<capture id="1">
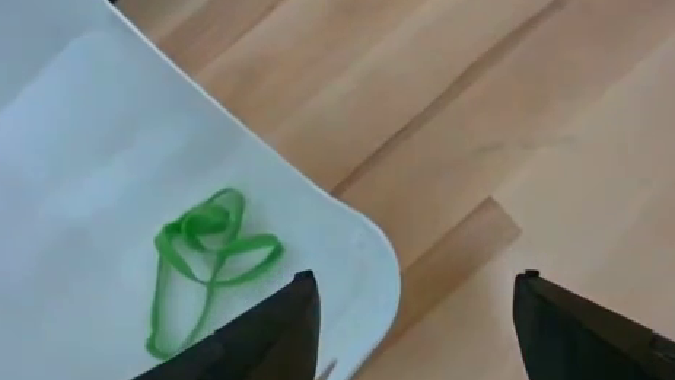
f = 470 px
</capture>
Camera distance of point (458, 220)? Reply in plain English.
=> Somewhere near 20.9 centimetres.
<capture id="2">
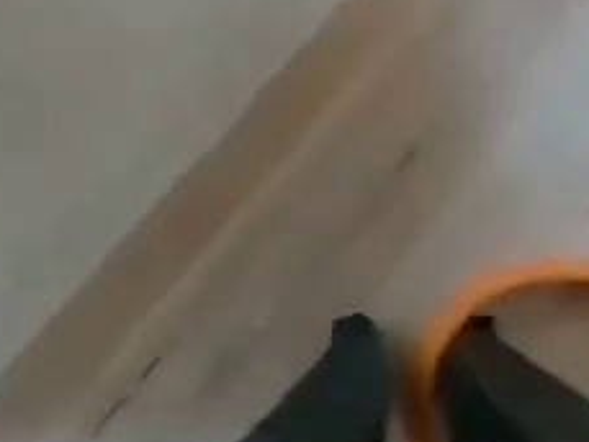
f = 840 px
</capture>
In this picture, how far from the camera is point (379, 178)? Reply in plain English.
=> That's 10.0 centimetres.
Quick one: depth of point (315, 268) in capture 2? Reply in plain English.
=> Somewhere near 10.2 centimetres.
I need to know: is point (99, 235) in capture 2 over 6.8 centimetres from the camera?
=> yes
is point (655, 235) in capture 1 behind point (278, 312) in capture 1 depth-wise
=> yes
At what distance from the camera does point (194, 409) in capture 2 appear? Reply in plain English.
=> The depth is 10.7 centimetres.
